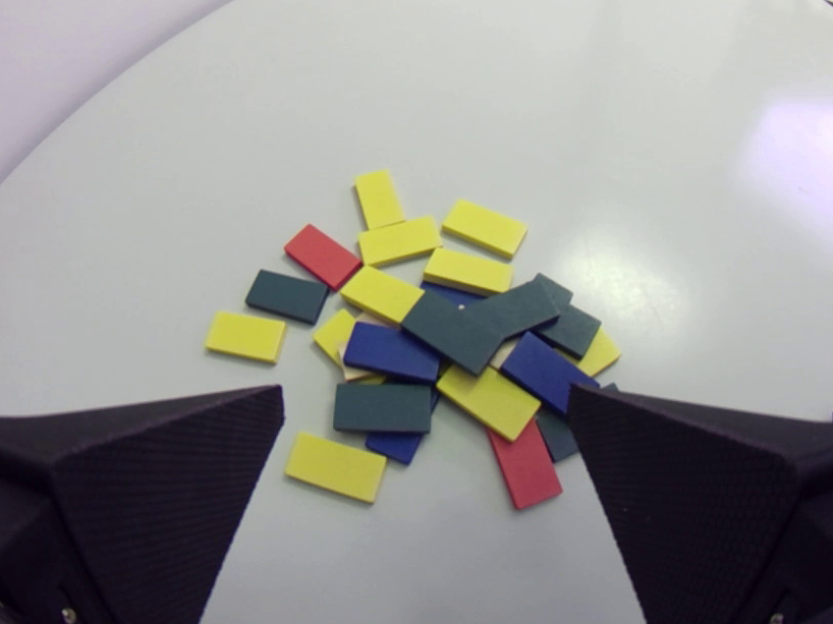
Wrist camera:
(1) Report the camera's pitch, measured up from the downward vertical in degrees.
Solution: 26°
